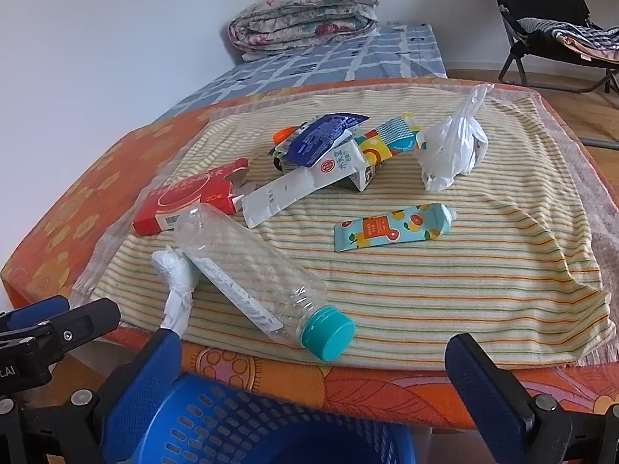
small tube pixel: column 392, row 228
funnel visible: No
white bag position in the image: column 451, row 153
